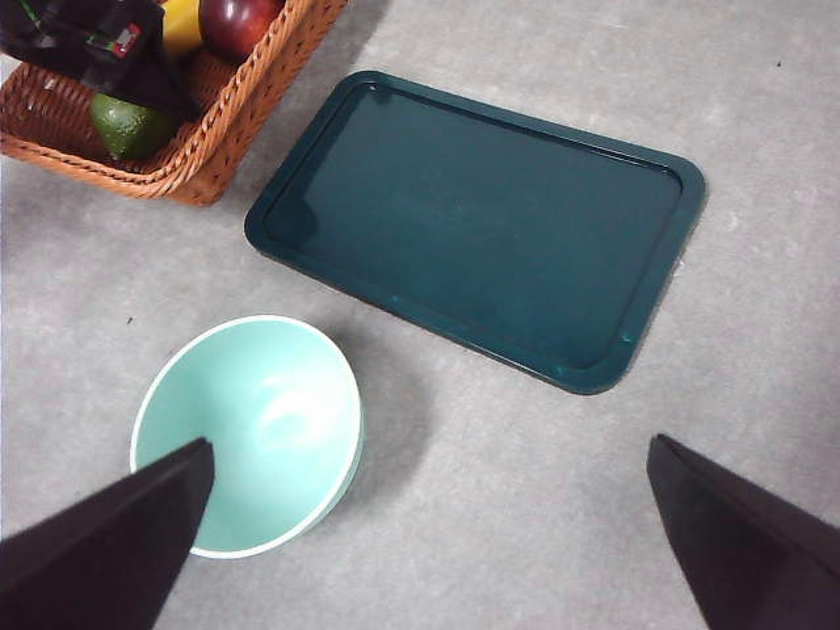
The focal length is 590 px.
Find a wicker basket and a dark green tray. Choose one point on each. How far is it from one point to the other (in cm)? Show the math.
Wicker basket: at (211, 146), depth ≈ 37.4 cm
Dark green tray: at (486, 223), depth ≈ 37.4 cm
Offset in the image plane ≈ 17.9 cm
Depth offset = 37.4 - 37.4 = 0.0 cm
Total distance = √(offset in the image plane² + depth offset²) = √(17.9² + 0.0²) = 17.9 cm
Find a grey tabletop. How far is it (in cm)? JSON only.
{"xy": [525, 499], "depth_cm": 30.7}
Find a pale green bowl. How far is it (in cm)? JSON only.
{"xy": [251, 435], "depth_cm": 34.4}
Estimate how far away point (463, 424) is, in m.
0.33
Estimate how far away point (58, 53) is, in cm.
32.7
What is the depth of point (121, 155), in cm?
43.8
